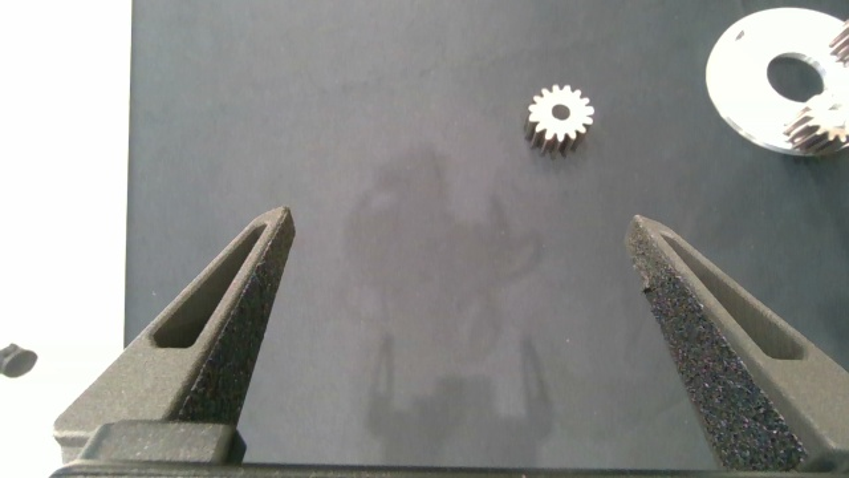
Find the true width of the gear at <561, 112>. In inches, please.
2.0 in.
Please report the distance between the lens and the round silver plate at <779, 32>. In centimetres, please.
37.9 cm.
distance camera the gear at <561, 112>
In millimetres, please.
356 mm.
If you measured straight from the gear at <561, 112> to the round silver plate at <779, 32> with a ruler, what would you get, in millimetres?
217 mm.
